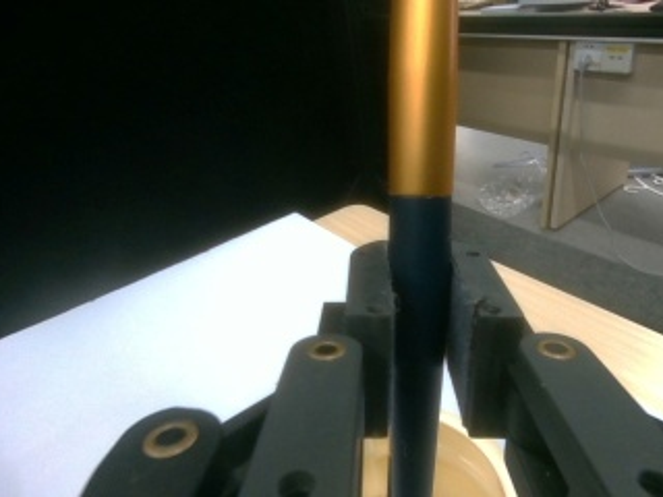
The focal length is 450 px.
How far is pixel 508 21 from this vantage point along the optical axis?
3.306ft

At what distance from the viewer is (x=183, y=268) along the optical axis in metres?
0.502

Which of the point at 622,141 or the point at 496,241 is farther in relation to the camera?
the point at 496,241

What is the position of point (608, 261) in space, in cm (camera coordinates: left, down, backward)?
(-93.9, 4.6, -144.5)

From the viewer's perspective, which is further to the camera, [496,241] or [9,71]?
[496,241]

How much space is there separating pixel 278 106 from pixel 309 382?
68.1 centimetres

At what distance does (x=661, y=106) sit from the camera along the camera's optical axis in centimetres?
118.6

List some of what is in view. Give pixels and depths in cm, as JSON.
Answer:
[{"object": "brush", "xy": [421, 156], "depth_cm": 8.1}]

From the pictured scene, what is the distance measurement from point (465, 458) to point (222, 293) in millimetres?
317

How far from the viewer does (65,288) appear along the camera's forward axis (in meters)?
0.578

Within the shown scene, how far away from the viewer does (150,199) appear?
0.612m

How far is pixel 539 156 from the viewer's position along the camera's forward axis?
2.132 meters

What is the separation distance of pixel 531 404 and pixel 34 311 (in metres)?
0.627

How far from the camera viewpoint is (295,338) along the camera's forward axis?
1.249 feet

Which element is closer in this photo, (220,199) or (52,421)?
(52,421)

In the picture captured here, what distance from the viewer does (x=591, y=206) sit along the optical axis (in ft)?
5.603

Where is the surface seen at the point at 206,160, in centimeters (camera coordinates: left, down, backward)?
(17.3, -12.3, -64.7)

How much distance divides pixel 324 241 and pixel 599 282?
1.283 m
